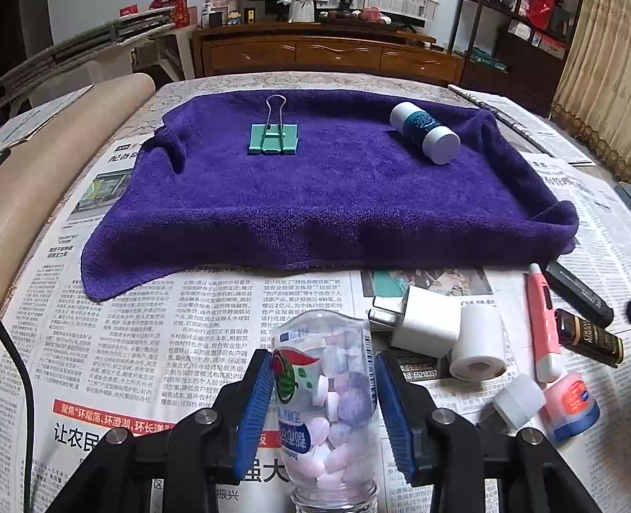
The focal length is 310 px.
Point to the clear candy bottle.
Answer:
(329, 412)

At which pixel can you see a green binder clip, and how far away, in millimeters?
(273, 138), 256 millimeters

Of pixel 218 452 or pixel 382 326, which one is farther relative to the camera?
pixel 382 326

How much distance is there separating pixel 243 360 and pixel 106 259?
10.8cm

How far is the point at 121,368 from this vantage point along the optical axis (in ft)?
0.434

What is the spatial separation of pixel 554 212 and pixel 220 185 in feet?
0.879

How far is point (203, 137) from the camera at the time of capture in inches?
10.61

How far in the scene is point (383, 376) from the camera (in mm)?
98

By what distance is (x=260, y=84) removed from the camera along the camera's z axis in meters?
0.422

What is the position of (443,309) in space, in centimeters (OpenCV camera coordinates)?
(6.1, 2.4, 13.5)

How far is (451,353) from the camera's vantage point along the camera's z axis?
5.22 inches

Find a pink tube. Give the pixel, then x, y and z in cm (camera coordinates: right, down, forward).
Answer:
(545,327), at (13.8, 4.0, 14.2)

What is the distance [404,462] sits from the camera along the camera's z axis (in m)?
0.062

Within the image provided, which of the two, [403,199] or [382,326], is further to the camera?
[403,199]

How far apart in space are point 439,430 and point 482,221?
0.138 meters

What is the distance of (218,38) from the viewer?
1563 millimetres

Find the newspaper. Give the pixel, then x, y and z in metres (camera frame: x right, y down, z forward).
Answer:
[130, 348], at (-0.103, 0.048, 0.141)

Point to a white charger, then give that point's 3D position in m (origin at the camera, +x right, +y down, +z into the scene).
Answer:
(429, 325), at (0.052, 0.031, 0.130)

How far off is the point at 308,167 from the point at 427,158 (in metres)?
0.117

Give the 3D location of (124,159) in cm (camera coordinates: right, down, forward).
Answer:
(-20.5, -10.7, 27.2)

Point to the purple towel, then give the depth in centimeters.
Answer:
(329,198), 21.9 centimeters

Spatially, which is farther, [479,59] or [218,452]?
[479,59]

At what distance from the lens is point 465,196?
0.236 m
